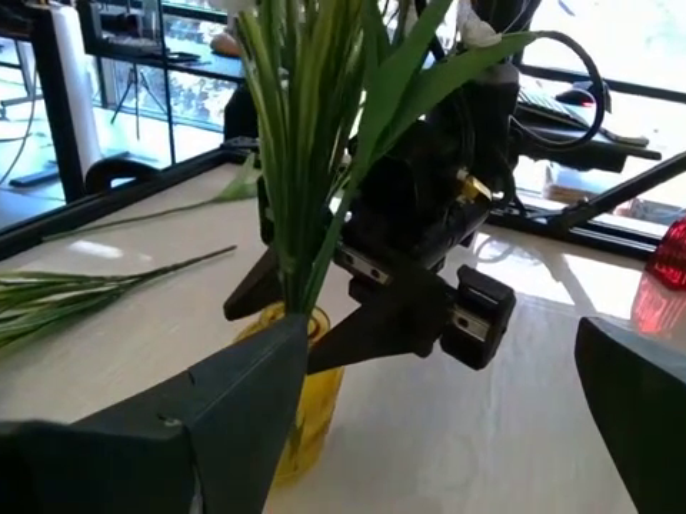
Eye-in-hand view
the vase at (315, 410) offset left or right of the fingertips (centimetres; positive means left): +5.2
fingers-to-vase at (315, 410) vertical offset, gripper frame (centimetres; positive means down): +10.8
end effector to the vase at (315, 410) axial (centimetres): 11.5
